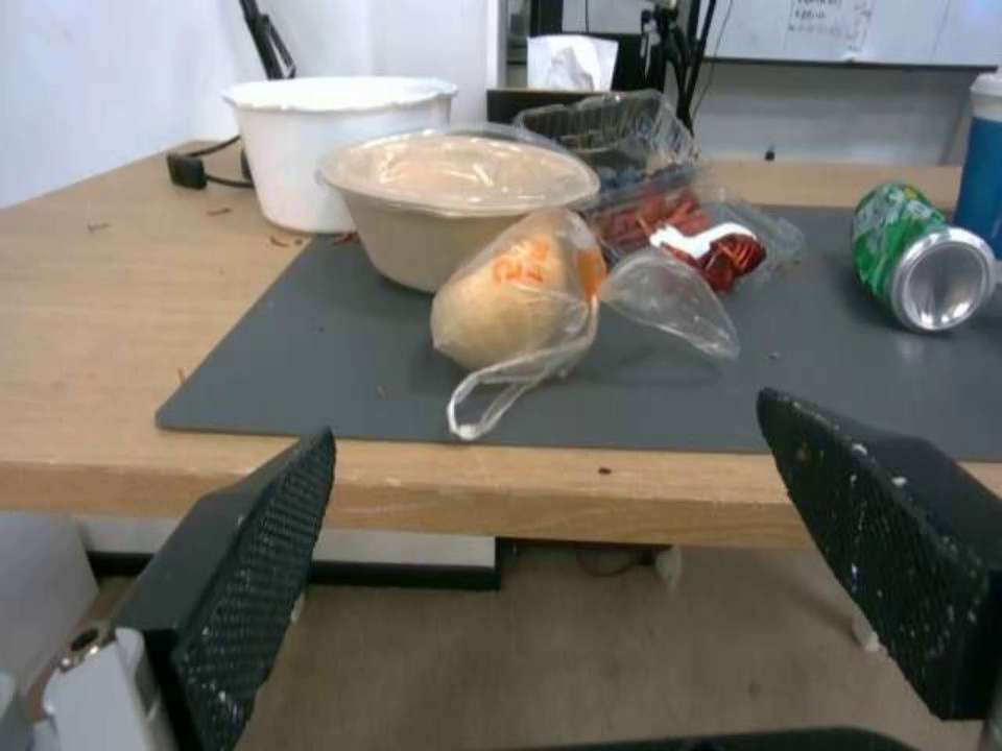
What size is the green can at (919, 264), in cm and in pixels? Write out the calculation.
Real size ≈ 12.1 cm
Opposite edges: (854, 214), (977, 308)
Size in the image = √((977 − 854)² + (308 − 214)²) = 155 px
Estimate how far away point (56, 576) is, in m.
1.038
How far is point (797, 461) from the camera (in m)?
0.106
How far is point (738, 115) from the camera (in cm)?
263.6
